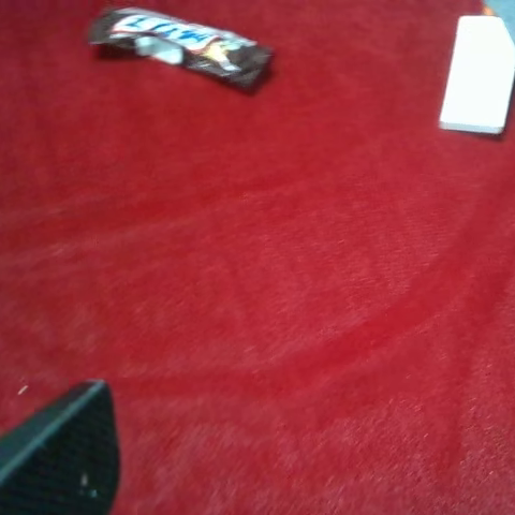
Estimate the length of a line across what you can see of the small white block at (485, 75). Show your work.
Actual size ≈ 4.4 cm
Edge pixels: (450, 68), (513, 81)
Apparent size = √((513 − 450)² + (81 − 68)²) = 64 px
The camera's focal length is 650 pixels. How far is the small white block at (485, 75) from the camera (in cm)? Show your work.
Distance from the camera = focal length × actual size / apparent size = 650 × 4.4 / 64 = 44.7 cm
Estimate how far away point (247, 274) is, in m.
0.363
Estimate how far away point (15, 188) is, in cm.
36.5
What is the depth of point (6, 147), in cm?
37.3
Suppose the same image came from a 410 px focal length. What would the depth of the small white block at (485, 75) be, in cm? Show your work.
Distance from the camera = focal length × actual size / apparent size = 410 × 4.4 / 64 = 28.2 cm
